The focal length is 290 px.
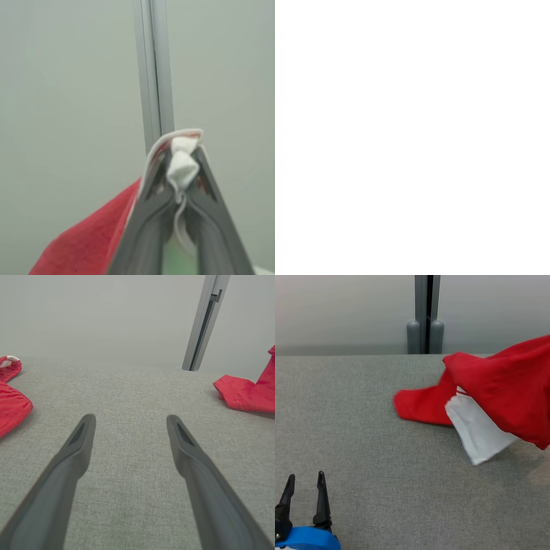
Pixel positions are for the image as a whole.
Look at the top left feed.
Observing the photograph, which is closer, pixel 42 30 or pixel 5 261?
pixel 42 30

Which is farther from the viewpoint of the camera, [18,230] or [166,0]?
[18,230]

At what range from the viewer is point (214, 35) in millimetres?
559

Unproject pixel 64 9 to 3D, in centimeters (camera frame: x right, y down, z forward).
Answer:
(-16.5, -29.6, 69.0)

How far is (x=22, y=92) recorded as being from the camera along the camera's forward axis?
75.5 centimetres

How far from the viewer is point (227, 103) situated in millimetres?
563

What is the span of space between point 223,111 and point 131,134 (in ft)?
0.700

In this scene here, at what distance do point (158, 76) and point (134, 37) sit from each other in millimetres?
99

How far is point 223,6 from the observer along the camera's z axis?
1.784ft

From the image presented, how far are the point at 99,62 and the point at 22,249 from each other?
21.21 inches

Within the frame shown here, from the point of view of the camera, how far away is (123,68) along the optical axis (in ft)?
2.129

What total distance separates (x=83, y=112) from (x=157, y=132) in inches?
7.32

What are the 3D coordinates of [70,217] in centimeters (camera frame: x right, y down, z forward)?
(-16.4, 19.8, 73.7)

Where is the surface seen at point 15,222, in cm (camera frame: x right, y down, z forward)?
(-32.2, 22.7, 80.8)

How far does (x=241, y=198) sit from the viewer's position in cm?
57.2

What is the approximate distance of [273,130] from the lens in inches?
20.89

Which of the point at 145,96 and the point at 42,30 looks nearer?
the point at 145,96

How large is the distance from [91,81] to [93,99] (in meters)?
0.043

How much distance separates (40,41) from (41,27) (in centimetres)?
3.5

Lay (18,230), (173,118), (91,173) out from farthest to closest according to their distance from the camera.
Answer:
(18,230), (91,173), (173,118)

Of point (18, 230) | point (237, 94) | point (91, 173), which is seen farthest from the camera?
point (18, 230)

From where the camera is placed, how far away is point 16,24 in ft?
2.436

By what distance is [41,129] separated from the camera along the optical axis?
0.743m
